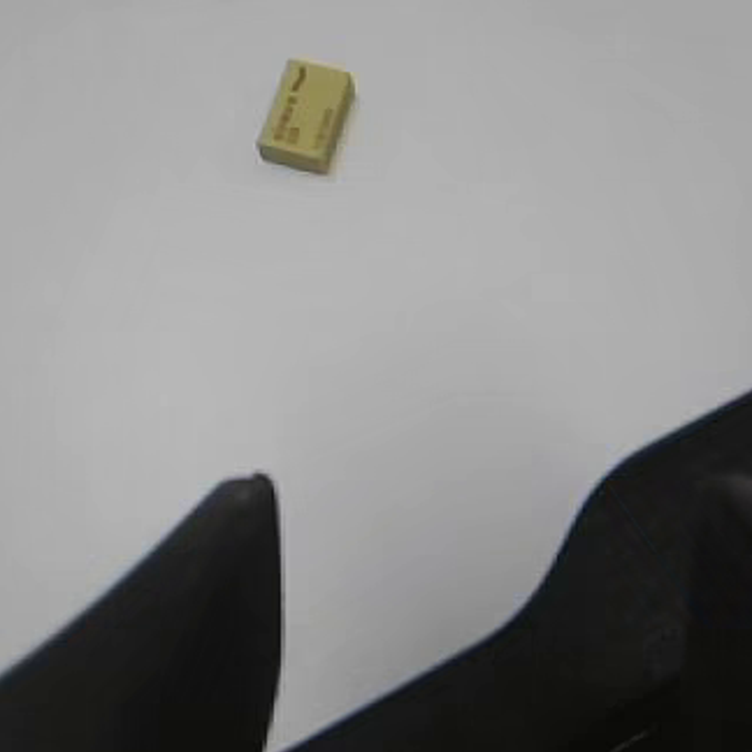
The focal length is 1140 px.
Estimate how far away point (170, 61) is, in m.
0.371
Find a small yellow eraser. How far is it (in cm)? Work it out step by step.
Location: (314, 96)
Endpoints: (290, 166), (324, 65)
Size in the image = √((324 − 290)² + (166 − 65)²) = 107 px
Physical size ≈ 3.5 cm
Depth = focal length × physical size / size in the image = 1140 × 3.5 / 107 = 37.3 cm
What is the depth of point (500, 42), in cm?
37.7
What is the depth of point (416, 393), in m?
0.329
